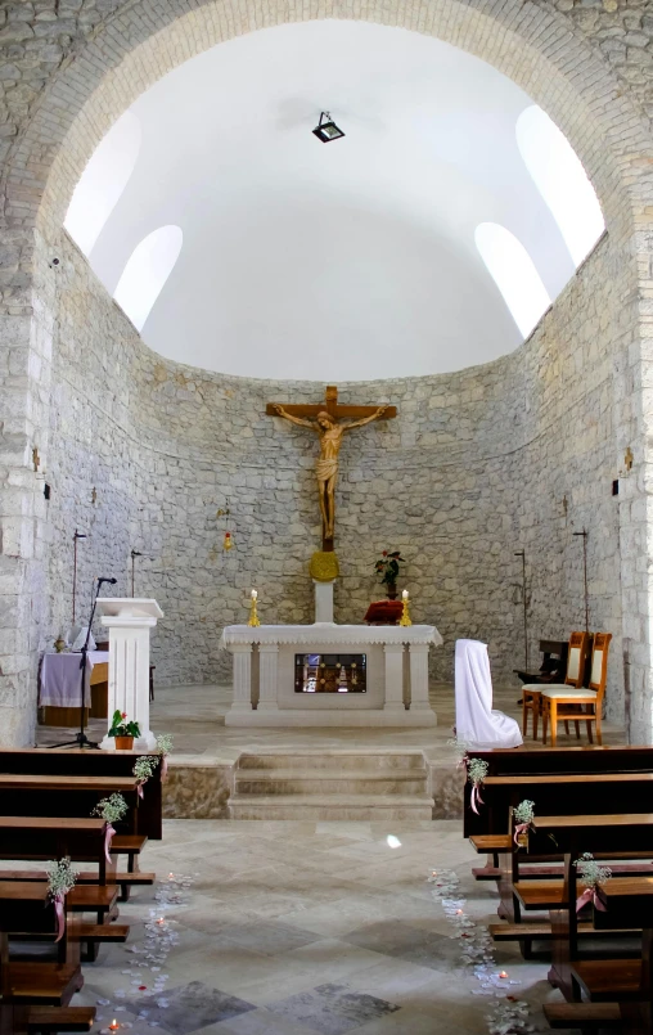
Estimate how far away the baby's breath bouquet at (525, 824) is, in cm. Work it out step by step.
Endpoints: (523, 800), (522, 848)
True span ≈ 20.8 cm
Span in pixels = √((523 - 522)² + (848 - 800)²) = 48 px
Focal length ≈ 850 px
Depth = focal length · true span / span in pixels = 850 · 20.8 / 48 = 368.3 cm
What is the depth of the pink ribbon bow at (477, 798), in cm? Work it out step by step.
Endpoints: (477, 779), (477, 814)
True span ≈ 18.5 cm
Span in pixels = 814 - 779 = 35 px
Depth = focal length · true span / span in pixels = 850 · 18.5 / 35 = 449.3 cm
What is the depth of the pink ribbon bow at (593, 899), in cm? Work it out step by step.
Endpoints: (575, 907), (606, 907)
True span ≈ 10.6 cm
Span in pixels = 606 - 575 = 31 px
Depth = focal length · true span / span in pixels = 850 · 10.6 / 31 = 290.6 cm
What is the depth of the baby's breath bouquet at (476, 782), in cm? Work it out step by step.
Endpoints: (477, 758), (477, 814)
True span ≈ 29.3 cm
Span in pixels = 814 - 758 = 56 px
Depth = focal length · true span / span in pixels = 850 · 29.3 / 56 = 444.7 cm
